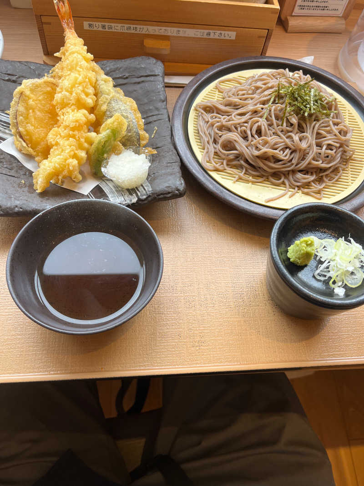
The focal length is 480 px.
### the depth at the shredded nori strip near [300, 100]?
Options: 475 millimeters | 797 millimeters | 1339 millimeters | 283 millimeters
475 millimeters

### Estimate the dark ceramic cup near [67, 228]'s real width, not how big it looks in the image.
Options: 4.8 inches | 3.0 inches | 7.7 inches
4.8 inches

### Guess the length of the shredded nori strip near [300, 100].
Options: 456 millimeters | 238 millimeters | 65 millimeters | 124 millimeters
65 millimeters

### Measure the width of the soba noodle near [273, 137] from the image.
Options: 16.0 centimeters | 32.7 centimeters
16.0 centimeters

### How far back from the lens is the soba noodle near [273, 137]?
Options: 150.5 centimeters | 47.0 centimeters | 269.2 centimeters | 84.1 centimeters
47.0 centimeters

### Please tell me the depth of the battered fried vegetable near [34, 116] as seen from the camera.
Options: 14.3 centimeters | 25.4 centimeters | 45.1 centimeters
45.1 centimeters

